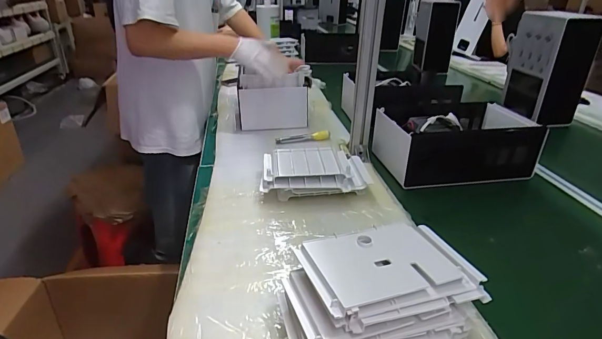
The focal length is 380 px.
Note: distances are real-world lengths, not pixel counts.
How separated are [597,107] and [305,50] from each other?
4.347 feet

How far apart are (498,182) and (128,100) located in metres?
1.014

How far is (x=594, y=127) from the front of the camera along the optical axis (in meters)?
1.201

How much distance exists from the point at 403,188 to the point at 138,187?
94.2 cm

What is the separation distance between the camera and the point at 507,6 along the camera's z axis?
2.181 m

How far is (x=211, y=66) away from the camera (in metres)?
1.056

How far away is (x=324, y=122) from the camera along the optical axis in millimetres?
1303

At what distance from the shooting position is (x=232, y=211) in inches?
30.16

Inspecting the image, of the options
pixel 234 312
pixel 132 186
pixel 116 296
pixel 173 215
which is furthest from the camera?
pixel 132 186

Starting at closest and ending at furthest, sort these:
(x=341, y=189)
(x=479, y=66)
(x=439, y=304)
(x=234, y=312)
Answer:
1. (x=439, y=304)
2. (x=234, y=312)
3. (x=341, y=189)
4. (x=479, y=66)

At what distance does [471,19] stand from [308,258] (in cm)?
219.1

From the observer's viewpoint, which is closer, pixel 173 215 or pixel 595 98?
pixel 173 215

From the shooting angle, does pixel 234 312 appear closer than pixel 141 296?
Yes

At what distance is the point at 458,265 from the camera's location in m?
0.478

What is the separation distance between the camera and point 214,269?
0.620 meters

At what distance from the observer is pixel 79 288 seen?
3.445 ft

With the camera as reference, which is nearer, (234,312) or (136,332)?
(234,312)

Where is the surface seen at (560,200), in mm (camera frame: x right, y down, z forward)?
(612, 74, 886)

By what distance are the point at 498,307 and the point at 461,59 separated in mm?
1845

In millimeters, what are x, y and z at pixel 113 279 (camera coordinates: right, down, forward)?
(-519, 306, 1044)

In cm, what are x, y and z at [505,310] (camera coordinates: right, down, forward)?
(41.7, 28.7, 76.7)

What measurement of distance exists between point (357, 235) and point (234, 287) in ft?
0.691

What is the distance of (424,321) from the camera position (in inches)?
17.44
